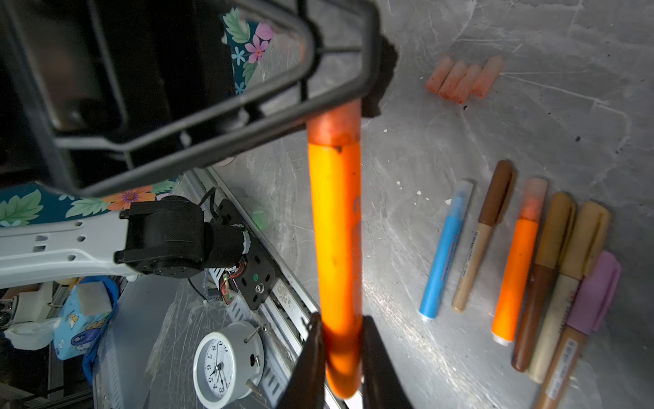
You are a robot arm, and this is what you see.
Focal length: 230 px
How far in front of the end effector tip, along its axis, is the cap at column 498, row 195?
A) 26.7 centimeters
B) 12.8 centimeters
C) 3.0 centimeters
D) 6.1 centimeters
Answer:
B)
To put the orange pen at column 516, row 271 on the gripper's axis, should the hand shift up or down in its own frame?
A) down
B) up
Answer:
A)
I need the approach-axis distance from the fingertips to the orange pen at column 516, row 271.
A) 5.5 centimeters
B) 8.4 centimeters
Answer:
B)
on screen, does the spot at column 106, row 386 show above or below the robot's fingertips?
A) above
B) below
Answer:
B)
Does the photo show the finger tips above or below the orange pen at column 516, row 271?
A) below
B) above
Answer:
A)
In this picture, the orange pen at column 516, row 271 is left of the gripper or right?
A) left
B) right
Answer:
B)
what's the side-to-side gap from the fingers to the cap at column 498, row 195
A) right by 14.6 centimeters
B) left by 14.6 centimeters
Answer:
A)
